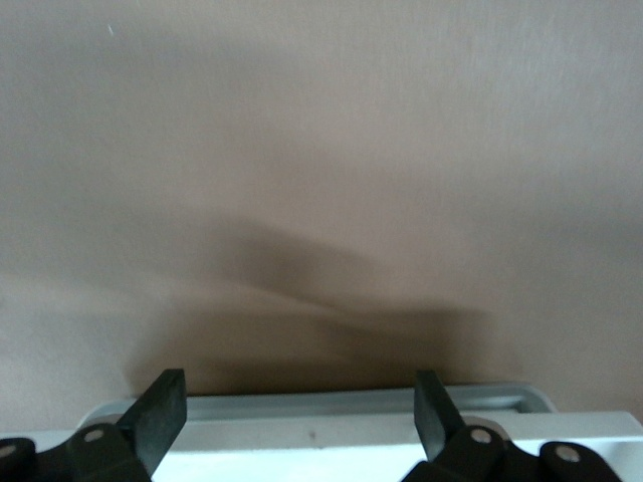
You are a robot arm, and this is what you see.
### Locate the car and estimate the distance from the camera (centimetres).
Not in view.

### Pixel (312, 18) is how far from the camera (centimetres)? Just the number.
16.3

